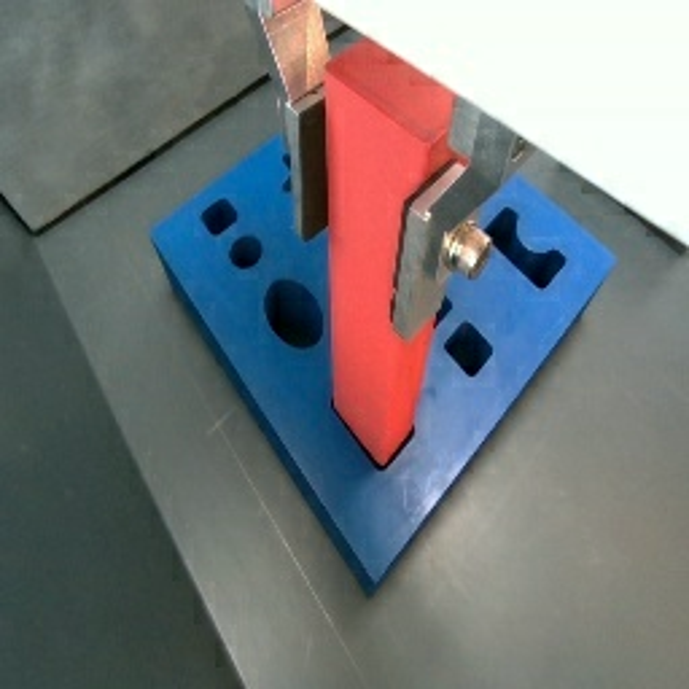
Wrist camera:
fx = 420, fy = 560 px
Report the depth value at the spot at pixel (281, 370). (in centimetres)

24.8 centimetres.

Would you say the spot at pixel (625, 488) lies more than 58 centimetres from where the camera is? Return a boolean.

False

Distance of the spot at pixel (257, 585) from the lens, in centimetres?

24.8 centimetres.

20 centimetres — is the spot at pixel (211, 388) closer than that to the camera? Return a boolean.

False

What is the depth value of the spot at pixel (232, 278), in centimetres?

27.6 centimetres.

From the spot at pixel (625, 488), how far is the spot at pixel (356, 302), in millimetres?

216 millimetres.

